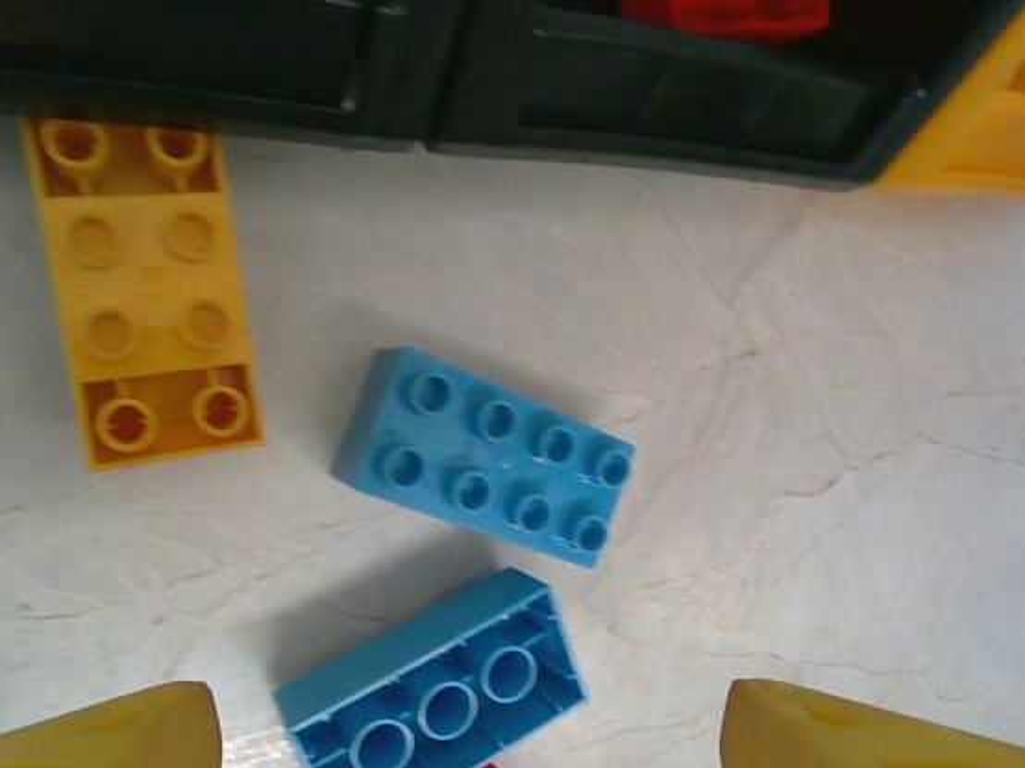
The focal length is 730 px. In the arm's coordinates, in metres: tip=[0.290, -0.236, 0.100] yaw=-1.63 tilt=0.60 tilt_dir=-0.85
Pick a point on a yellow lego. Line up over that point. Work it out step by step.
Yellow lego: pixel (134, 204)
Going straight down, the gripper lands at: (312, 586)
Error right in the picture: about -0.036 m
Error up in the picture: about 0.076 m
Picture right, in the arm's axes = (cos(yaw), sin(yaw)) = (cos(-1.63), sin(-1.63)) = (-0.059, -0.998)
Picture up, in the arm's axes = (-sin(yaw), cos(yaw)) = (0.998, -0.059)
Move = error right * picture right + error up * picture up = -0.036 * (-0.059, -0.998) + 0.076 * (0.998, -0.059) = (0.078, 0.031) m
New position = tip + move = (0.290, -0.236) + (0.078, 0.031) = (0.368, -0.205) m
Distance to move = sqrt(0.078^2 + 0.031^2) = 0.084 m
Lined up before moving (within 0.02 m)? 0.084 >= 0.02, so no
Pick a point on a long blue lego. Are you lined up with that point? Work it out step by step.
Long blue lego: pixel (446, 445)
Going straight down, the gripper lands at: (312, 586)
Error right in the picture: about 0.024 m
Error up in the picture: about 0.032 m
Picture right, in the arm's axes = (cos(yaw), sin(yaw)) = (cos(-1.63), sin(-1.63)) = (-0.059, -0.998)
Picture up, in the arm's axes = (-sin(yaw), cos(yaw)) = (0.998, -0.059)
Move = error right * picture right + error up * picture up = 0.024 * (-0.059, -0.998) + 0.032 * (0.998, -0.059) = (0.031, -0.026) m
New position = tip + move = (0.290, -0.236) + (0.031, -0.026) = (0.321, -0.262) m
Distance to move = sqrt(0.031^2 + (-0.026)^2) = 0.040 m
Lined up (within 0.02 m)? 0.040 >= 0.02, so no
